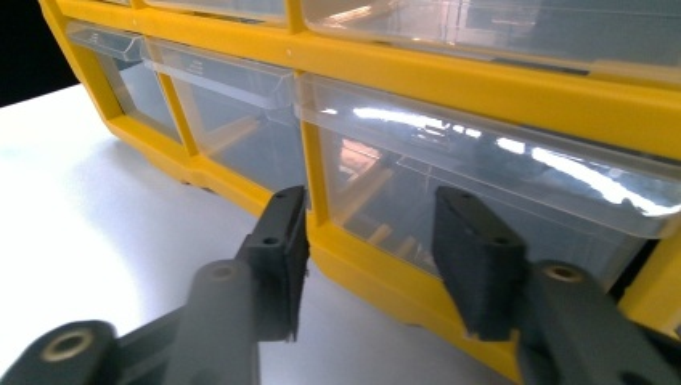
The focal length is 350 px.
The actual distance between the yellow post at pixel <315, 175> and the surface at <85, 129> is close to 0.313 m.
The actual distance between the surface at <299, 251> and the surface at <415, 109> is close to 0.054 m.
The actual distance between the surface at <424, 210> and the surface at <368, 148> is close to 0.033 m.
